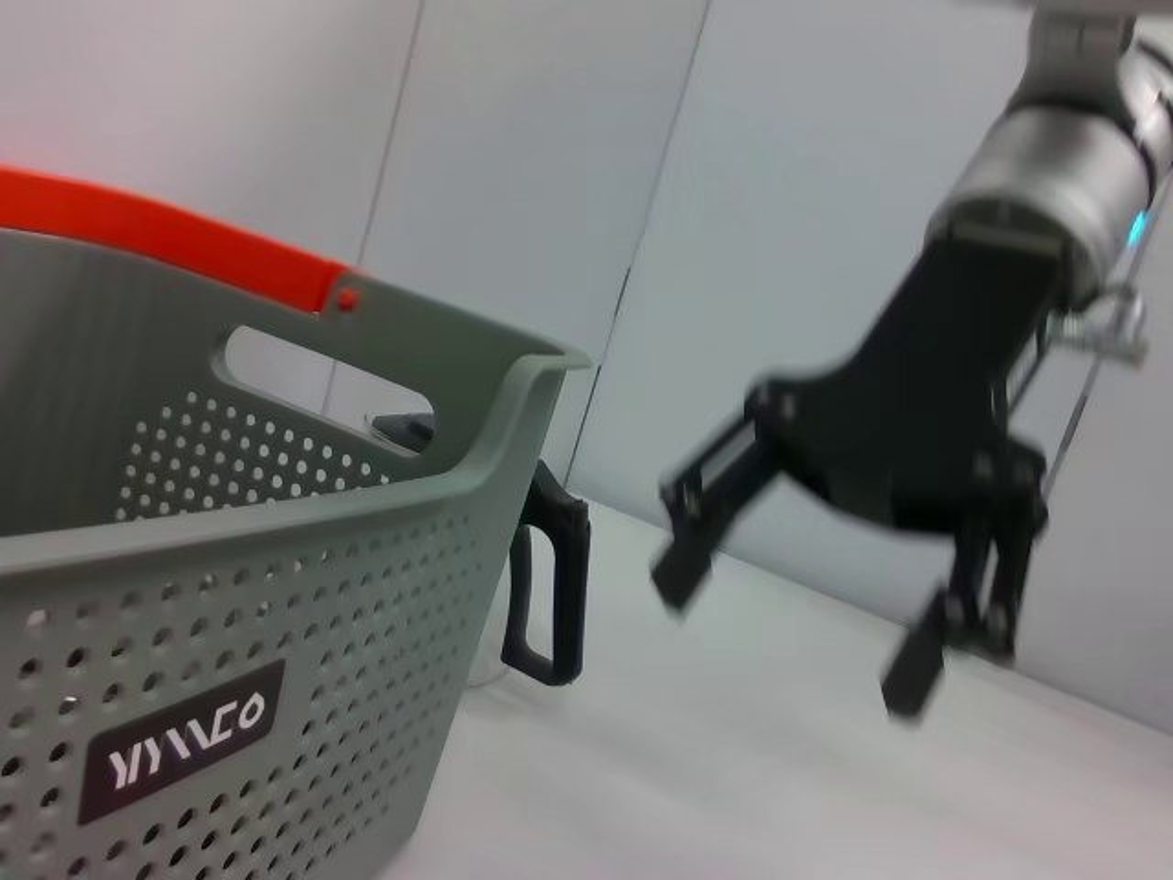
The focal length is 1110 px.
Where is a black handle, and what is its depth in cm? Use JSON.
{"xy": [552, 512], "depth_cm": 51.8}
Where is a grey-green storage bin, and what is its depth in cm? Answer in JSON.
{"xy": [233, 668], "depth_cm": 25.8}
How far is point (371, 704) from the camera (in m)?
0.326
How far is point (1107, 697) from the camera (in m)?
0.827
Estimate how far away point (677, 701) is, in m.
0.610
